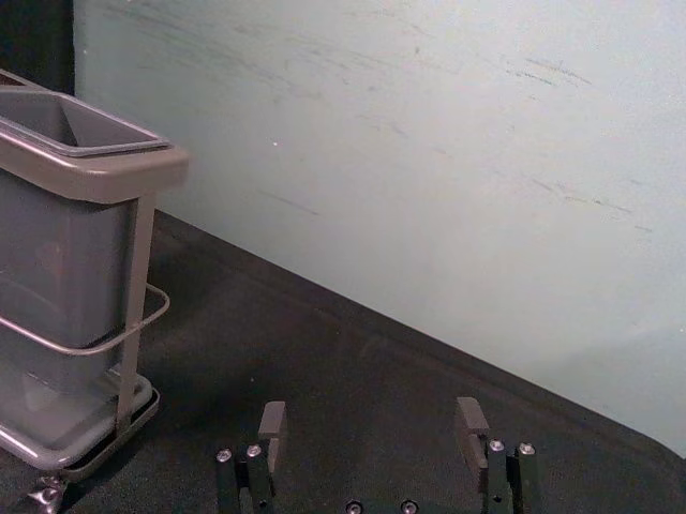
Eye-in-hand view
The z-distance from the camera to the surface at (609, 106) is five hundred forty-nine millimetres.
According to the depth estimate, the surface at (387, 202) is six hundred ninety millimetres from the camera.
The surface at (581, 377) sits six hundred ninety-three millimetres from the camera.
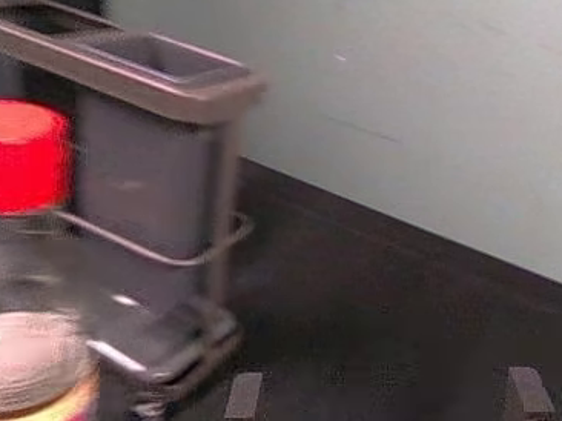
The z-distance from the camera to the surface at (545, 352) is three hundred ninety-two millimetres.
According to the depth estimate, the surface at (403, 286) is four hundred thirty-four millimetres from the camera.
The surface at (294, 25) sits eight hundred twenty-nine millimetres from the camera.
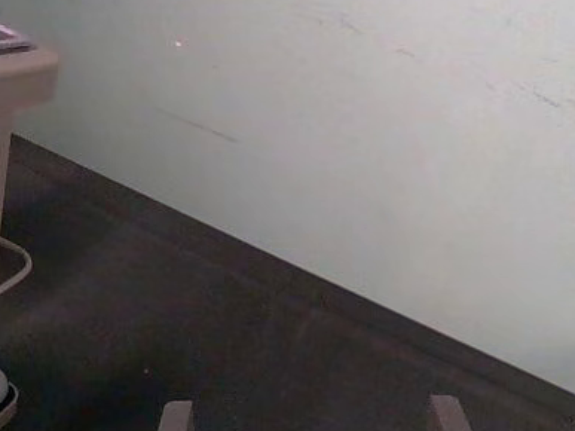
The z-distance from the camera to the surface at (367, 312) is four hundred eleven millimetres.
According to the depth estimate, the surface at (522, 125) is six hundred thirty millimetres from the camera.
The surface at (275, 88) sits six hundred ninety-four millimetres from the camera.
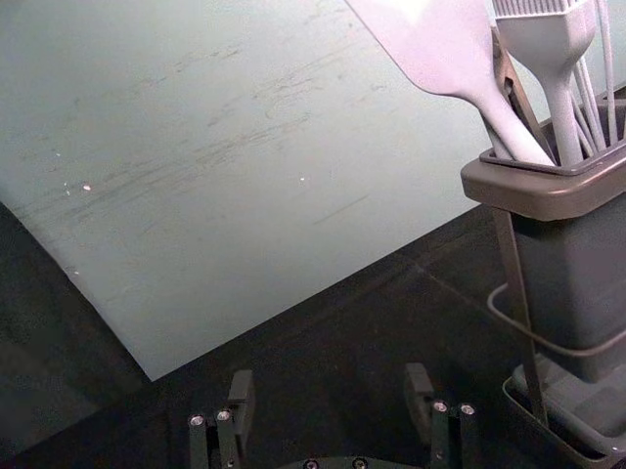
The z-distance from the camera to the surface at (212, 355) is five hundred seven millimetres.
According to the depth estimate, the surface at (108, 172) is five hundred ninety millimetres from the camera.
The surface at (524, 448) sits two hundred eighty-nine millimetres from the camera.
